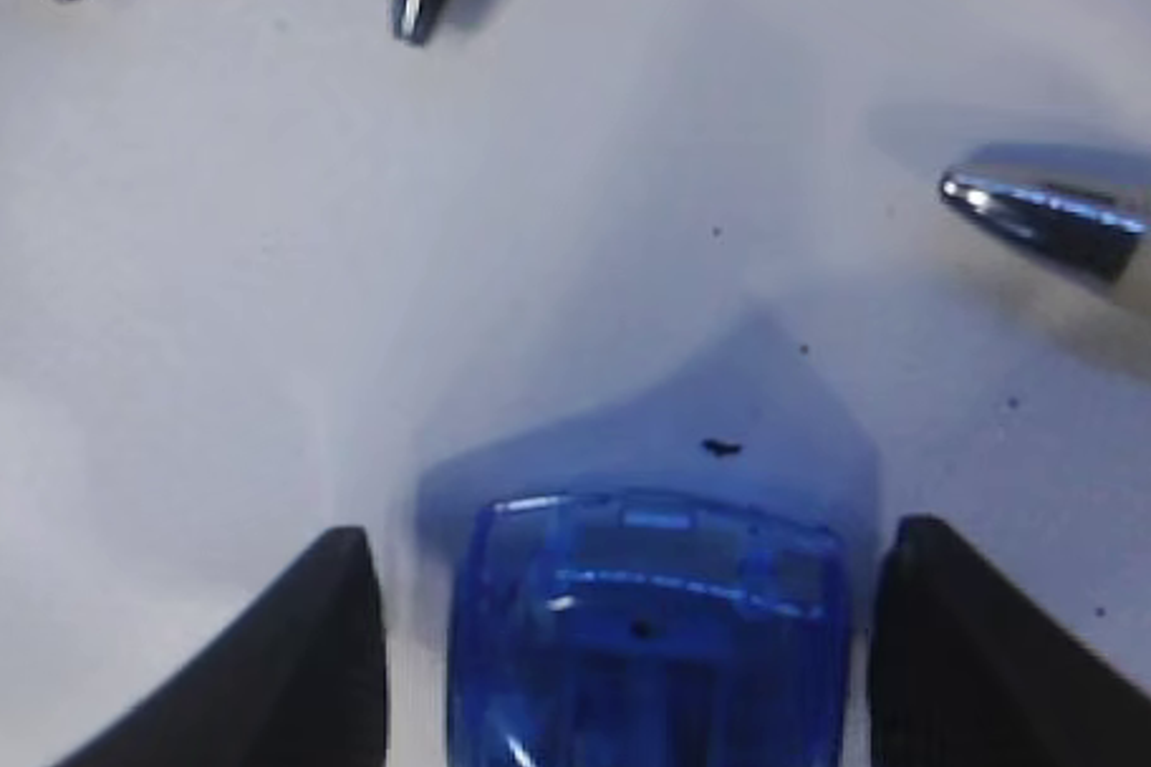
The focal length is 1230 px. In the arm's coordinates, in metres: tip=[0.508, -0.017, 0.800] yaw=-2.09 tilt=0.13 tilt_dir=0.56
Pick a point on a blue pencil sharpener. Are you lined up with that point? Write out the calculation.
Blue pencil sharpener: pixel (652, 710)
Spot straight below the gripper: (618, 557)
Gap right in the image ≈ 0.004 m
Gap up in the image ≈ -0.009 m
Image right, in the arm's axes = (cos(yaw), sin(yaw)) = (cos(-2.09), sin(-2.09)) = (-0.496, -0.868)
Image up, in the arm's axes = (-sin(yaw), cos(yaw)) = (0.868, -0.496)
Move = gap right × image right + gap up × image up = 0.004 × (-0.496, -0.868) + (-0.009) × (0.868, -0.496) = (-0.010, 0.001) m
New position = tip + move = (0.508, -0.017) + (-0.010, 0.001) = (0.498, -0.016) m
Distance to move = √((-0.010)² + 0.001²) = 0.010 m
Lined up (within 0.02 m)? 0.010 < 0.02, so yes
